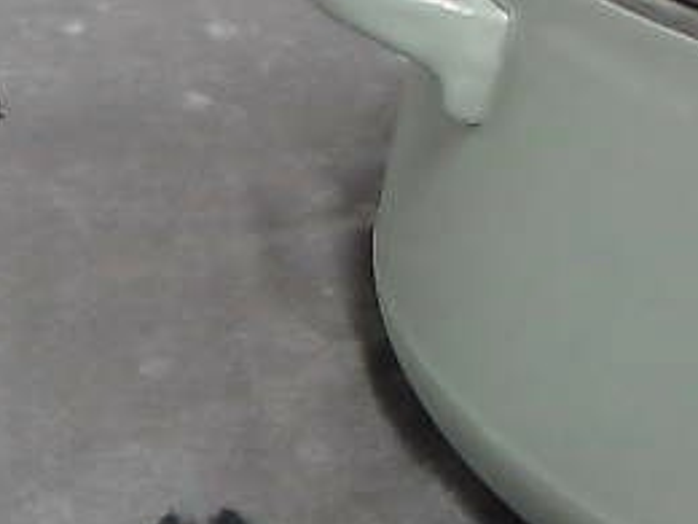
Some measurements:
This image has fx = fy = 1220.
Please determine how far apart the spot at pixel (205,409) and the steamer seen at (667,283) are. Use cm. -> 14.0
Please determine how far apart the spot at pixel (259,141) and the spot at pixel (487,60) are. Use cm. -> 22.1
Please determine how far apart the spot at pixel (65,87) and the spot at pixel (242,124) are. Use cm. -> 7.6
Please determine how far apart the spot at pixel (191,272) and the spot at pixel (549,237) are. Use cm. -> 15.9
